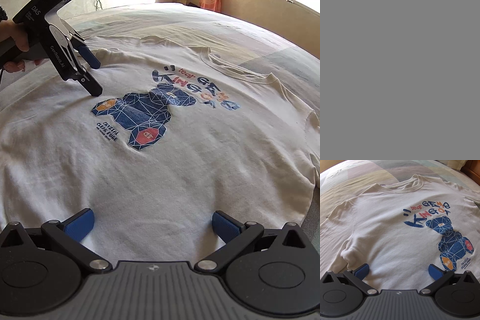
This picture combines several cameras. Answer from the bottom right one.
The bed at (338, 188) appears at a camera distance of 26.0 cm.
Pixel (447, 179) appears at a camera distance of 33.3 cm.
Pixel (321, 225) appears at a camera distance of 17.4 cm.
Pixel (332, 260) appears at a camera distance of 13.9 cm.
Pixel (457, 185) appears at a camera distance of 29.4 cm.
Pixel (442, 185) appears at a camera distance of 27.8 cm.
